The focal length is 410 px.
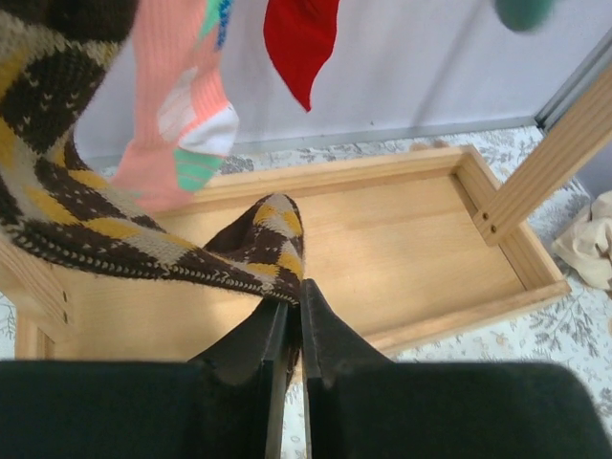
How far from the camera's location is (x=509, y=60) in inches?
24.66

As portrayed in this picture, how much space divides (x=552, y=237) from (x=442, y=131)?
24.0 cm

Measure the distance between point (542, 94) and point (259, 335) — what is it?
80.9 cm

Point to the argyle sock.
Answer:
[67,181]

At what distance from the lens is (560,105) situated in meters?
0.739

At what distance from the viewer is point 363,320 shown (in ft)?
1.505

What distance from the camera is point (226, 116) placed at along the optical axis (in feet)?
1.056

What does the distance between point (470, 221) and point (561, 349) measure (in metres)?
0.192

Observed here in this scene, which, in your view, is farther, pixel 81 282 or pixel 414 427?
pixel 81 282

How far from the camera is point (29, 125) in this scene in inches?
3.21

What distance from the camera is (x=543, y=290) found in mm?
468

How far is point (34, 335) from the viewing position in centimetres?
34.5

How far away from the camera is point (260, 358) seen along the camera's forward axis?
0.078 meters

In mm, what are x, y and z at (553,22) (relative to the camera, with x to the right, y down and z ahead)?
(355, -297, 590)

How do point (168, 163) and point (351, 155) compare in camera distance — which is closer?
point (168, 163)

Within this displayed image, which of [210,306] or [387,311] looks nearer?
[210,306]

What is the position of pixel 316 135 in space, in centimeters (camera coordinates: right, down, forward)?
(1.6, -14.2, 62.2)

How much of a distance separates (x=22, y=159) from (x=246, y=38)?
0.429 meters
